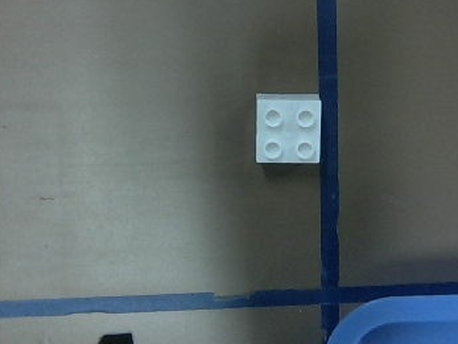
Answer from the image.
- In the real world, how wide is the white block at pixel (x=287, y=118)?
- ~3.1 centimeters
